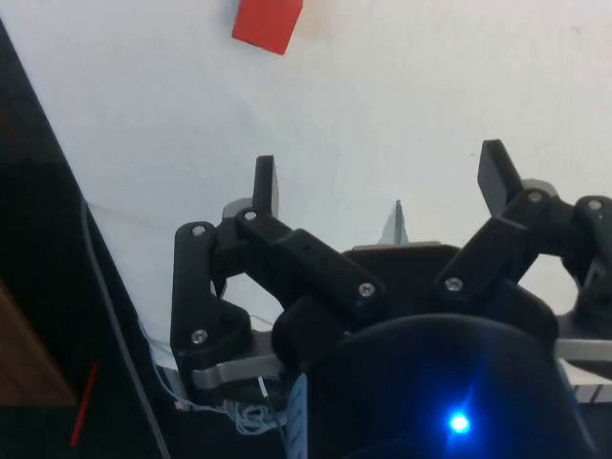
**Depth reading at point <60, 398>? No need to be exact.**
1137 mm

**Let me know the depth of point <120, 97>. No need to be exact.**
611 mm

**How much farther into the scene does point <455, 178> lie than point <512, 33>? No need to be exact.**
127 mm

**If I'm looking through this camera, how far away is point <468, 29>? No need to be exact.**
551 mm

